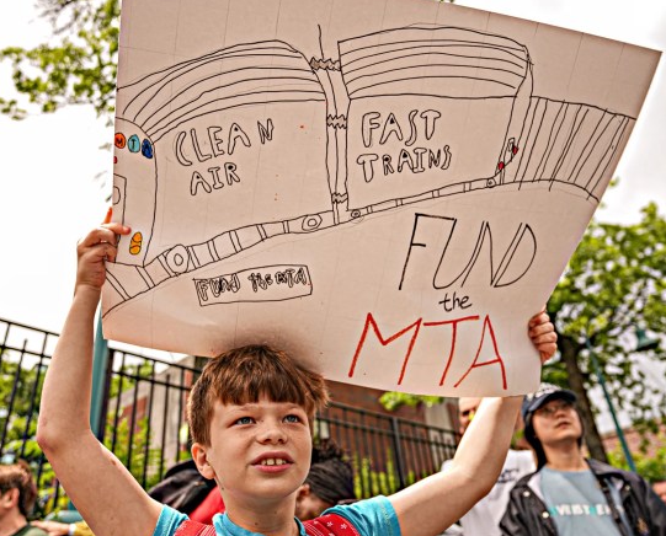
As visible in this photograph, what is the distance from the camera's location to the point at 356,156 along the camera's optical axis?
4.49ft

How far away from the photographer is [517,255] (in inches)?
59.1

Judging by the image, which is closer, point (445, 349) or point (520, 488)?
point (445, 349)

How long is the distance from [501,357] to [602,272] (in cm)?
1493

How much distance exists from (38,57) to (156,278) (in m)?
7.99

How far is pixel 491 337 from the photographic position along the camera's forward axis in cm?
156

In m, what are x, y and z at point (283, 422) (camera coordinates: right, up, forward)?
(-0.11, -0.34, 1.37)

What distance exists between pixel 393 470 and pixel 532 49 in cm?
703

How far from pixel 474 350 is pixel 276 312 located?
502 millimetres

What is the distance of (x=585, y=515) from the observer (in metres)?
2.65

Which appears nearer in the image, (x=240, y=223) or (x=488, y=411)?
(x=240, y=223)

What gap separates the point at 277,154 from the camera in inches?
52.9

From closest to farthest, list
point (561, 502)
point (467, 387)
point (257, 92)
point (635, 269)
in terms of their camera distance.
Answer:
point (257, 92), point (467, 387), point (561, 502), point (635, 269)

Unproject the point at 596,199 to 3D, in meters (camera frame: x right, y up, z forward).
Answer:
(0.65, 0.17, 1.52)

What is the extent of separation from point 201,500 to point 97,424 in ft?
7.87

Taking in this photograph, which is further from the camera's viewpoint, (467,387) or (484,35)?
(467,387)

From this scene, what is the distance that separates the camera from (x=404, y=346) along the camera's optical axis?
1.51 meters

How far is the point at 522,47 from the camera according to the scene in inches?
52.4

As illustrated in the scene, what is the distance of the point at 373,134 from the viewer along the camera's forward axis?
1360 millimetres

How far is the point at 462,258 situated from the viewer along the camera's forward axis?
4.82 feet

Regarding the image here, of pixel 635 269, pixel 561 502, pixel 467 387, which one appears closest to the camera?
pixel 467 387

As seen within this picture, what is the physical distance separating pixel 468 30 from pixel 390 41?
168mm

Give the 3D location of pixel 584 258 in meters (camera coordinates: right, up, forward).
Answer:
(6.24, 0.23, 15.26)
